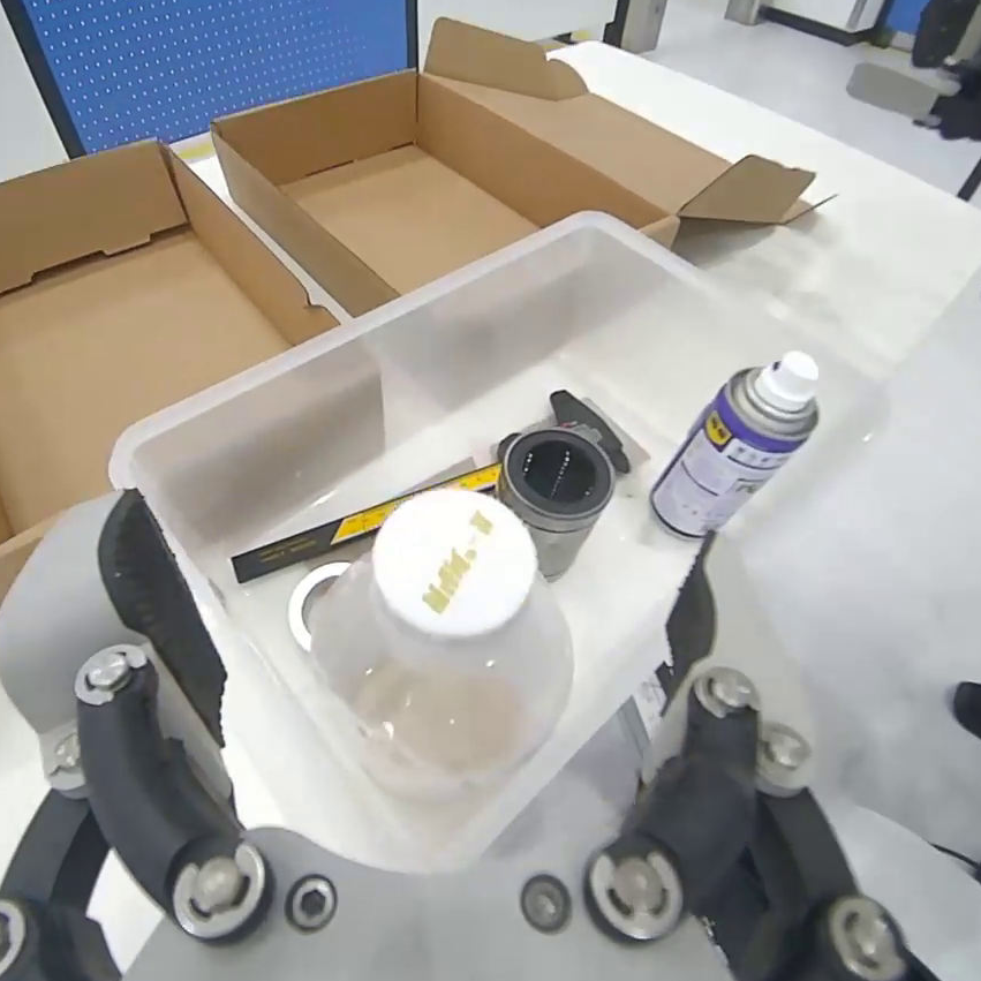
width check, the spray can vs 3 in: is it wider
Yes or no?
no
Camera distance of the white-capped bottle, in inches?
3.5
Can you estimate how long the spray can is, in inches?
4.5
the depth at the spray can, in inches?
9.9
